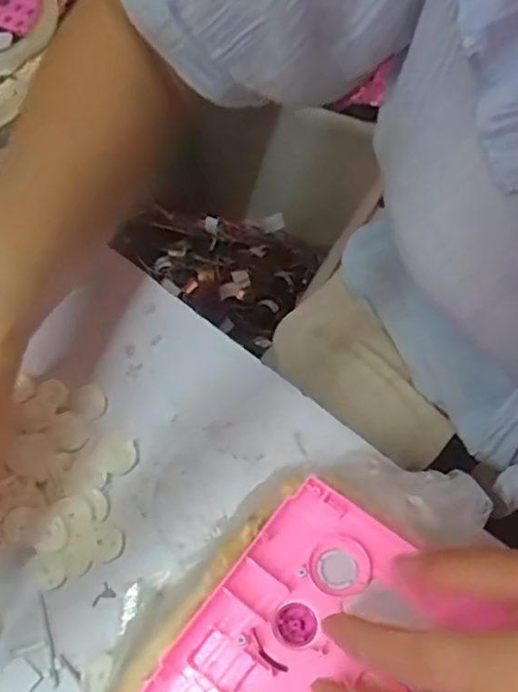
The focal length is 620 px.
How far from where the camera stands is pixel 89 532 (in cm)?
33.8

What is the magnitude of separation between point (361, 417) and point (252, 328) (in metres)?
0.394

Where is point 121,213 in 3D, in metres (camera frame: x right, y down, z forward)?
(-0.083, -0.075, 0.384)

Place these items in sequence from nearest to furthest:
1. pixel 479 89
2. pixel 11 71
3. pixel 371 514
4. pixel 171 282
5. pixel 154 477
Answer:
pixel 479 89, pixel 371 514, pixel 154 477, pixel 11 71, pixel 171 282

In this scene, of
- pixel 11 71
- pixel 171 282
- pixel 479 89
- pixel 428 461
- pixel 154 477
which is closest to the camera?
pixel 479 89

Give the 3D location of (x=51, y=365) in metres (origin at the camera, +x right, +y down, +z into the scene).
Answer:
(-0.136, 0.015, 0.397)

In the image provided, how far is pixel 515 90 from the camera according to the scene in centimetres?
24.8

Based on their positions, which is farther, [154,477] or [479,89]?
[154,477]

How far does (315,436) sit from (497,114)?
187 millimetres

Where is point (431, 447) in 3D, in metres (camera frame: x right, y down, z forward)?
(0.115, 0.071, 0.418)

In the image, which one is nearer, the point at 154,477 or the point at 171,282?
the point at 154,477

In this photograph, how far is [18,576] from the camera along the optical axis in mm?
329

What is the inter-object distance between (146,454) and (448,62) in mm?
243

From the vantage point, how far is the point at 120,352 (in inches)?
15.88

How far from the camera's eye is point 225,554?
29.5cm

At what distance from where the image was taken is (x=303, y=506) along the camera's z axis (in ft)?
1.012

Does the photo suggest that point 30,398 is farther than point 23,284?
Yes

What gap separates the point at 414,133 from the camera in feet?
0.959

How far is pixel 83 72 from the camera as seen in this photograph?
0.358m

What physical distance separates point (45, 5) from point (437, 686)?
57.9 centimetres

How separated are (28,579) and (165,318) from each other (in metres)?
0.186

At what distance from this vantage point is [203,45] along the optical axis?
32.2 centimetres

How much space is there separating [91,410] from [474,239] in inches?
9.26
